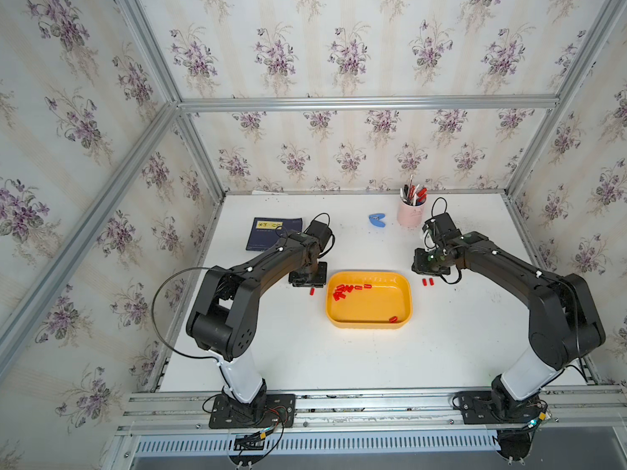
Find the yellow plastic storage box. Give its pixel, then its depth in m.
(355, 300), 0.932 m
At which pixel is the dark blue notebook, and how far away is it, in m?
(266, 233), 1.078 m
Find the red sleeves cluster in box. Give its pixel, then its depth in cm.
(339, 294), 94.5 cm
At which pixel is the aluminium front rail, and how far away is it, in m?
(571, 409), 0.758 m
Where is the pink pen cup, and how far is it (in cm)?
(408, 216), 106.8 cm
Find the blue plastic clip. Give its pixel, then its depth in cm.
(375, 218), 112.4 cm
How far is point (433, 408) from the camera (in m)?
0.76
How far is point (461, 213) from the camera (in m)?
1.19
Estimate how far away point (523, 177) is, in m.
1.19
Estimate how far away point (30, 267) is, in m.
0.55
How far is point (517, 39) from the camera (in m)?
0.86
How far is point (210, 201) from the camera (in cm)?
121.8
